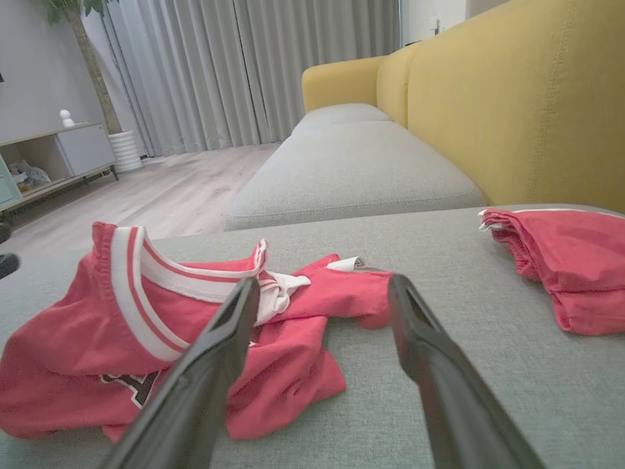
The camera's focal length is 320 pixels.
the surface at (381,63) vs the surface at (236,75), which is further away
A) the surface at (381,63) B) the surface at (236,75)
B

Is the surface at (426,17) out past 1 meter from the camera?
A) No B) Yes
B

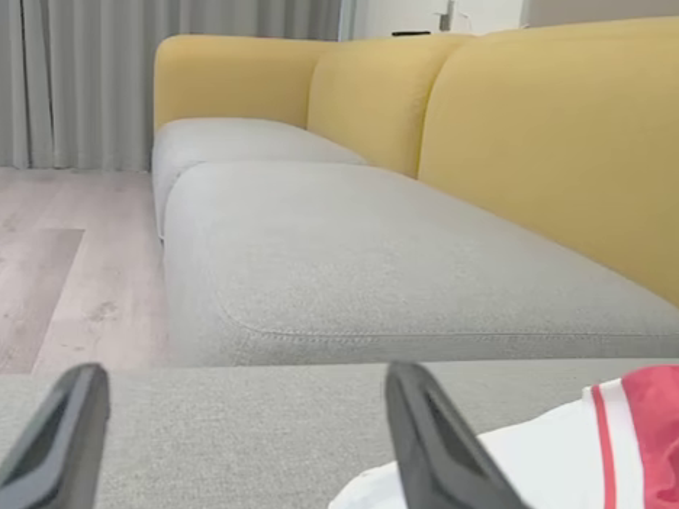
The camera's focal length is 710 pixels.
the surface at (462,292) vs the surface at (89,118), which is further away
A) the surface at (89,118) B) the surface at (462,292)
A

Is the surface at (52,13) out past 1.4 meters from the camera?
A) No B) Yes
B

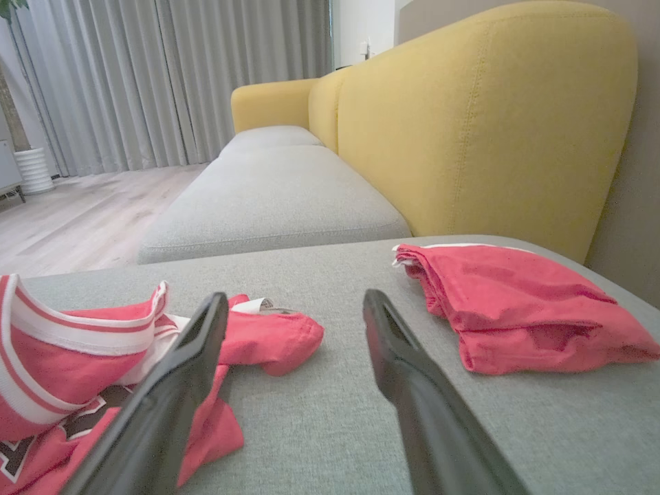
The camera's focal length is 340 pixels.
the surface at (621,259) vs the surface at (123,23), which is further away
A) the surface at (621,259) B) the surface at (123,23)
B

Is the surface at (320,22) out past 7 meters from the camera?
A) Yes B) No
B

